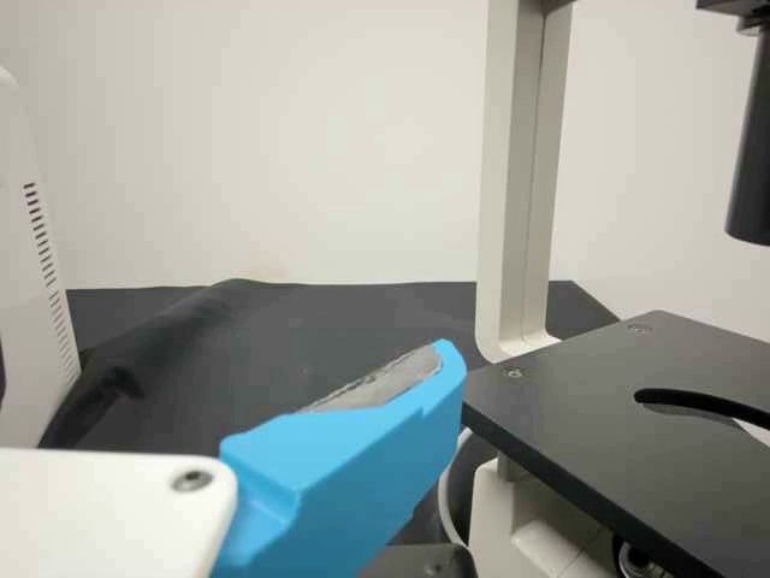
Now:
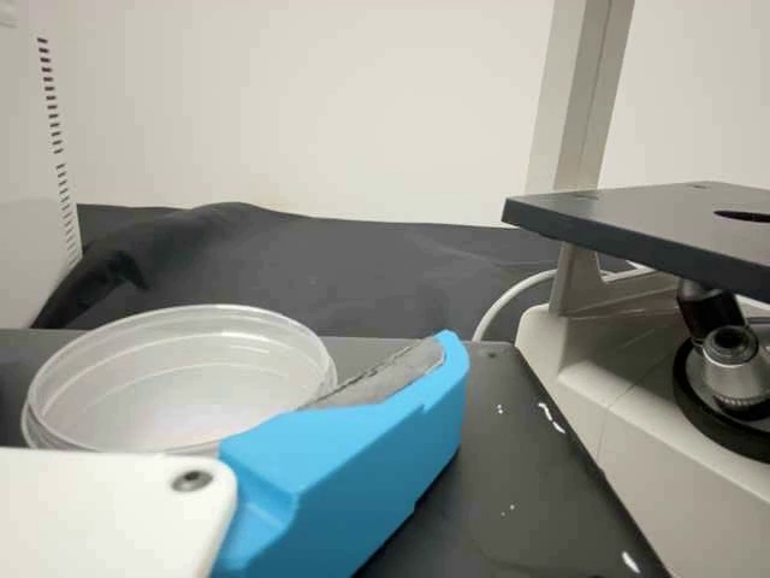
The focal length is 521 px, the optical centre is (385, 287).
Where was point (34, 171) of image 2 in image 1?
[28, 308]
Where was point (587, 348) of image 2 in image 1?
[536, 508]
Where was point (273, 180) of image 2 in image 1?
[270, 248]
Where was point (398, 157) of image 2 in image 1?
[388, 219]
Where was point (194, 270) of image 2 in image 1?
[190, 368]
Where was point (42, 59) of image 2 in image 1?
[31, 200]
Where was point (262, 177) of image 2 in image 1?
[259, 247]
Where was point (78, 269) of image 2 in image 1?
[77, 388]
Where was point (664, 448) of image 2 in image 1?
out of view
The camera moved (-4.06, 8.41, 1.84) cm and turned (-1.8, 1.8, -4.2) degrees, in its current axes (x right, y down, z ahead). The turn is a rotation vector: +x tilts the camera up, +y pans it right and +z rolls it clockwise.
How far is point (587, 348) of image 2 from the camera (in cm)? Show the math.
Same point in image 1: (536, 508)
Lens distortion: small
Without the rotation = (536, 508) rotated by (1.8, -1.8, 4.2) degrees = (501, 497)
Shift in y = 497 - 348 = 149 px
Pixels from centre = 497 - 287 = 210 px
Depth = (focal length · move down - pixels from centre · move ahead) / shift = (521 · 8.41 - 210 · 1.84) / 149 = (4381.61 - 386.4) / 149 = 3995.21 / 149 = 26.8 cm
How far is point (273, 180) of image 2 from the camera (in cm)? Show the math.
Same point in image 1: (270, 248)
Lens distortion: small
Without the rotation = (270, 248) rotated by (1.8, -1.8, 4.2) degrees = (256, 222)
Shift in y = 222 - 180 = 42 px
Pixels from centre = 222 - 287 = -65 px
Depth = (focal length · move down - pixels from centre · move ahead) / shift = (521 · 8.41 - (-65) · 1.84) / 42 = (4381.61 - (-119.6)) / 42 = 4501.21 / 42 = 107.2 cm
